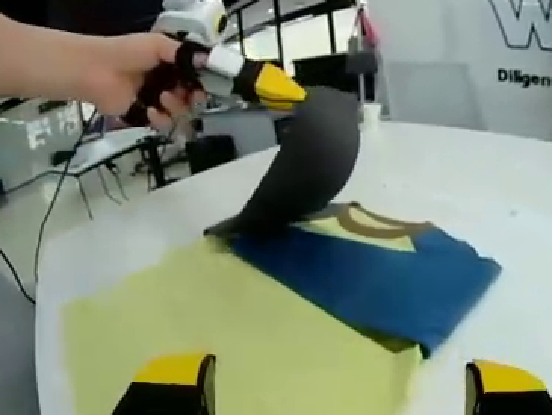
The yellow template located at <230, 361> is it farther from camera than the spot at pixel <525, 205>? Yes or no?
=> No
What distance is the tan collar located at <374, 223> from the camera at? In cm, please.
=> The camera is 40.9 cm from the tan collar located at <374, 223>.
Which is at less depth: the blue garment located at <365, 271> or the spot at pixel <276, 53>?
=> The blue garment located at <365, 271>, I think.
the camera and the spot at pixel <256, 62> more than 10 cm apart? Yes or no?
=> Yes
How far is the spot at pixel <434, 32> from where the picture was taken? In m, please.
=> It's roughly 2.079 m from the lens.
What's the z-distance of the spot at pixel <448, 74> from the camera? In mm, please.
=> Close to 1157 mm.
